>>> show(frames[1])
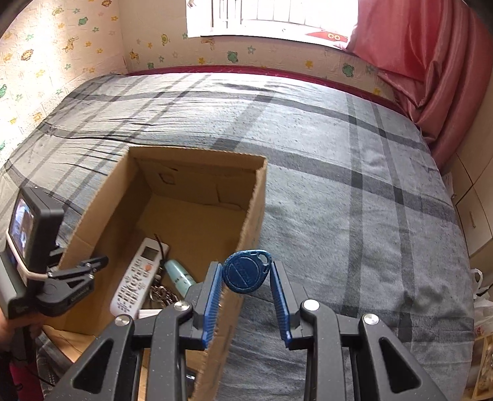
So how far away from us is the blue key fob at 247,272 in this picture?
0.117 meters or so.
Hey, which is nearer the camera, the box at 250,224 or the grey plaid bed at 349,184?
the box
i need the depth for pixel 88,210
Approximately 0.208 meters.
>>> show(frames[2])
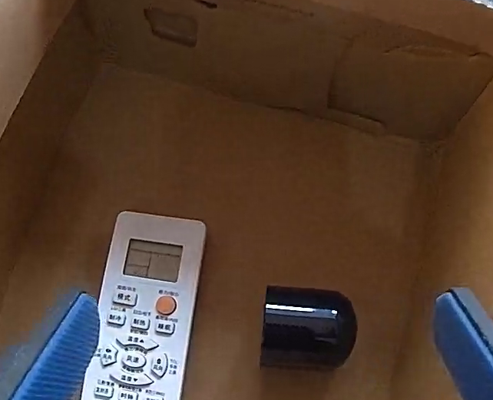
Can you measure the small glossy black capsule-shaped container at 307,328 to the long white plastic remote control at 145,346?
Around 0.075 meters.
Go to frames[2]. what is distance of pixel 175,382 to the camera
I'd estimate 0.204 meters.
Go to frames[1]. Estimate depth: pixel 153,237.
0.303 meters or so.
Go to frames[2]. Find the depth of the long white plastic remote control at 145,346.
Roughly 0.209 meters.
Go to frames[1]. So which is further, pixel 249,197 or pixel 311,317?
Looks like pixel 249,197.
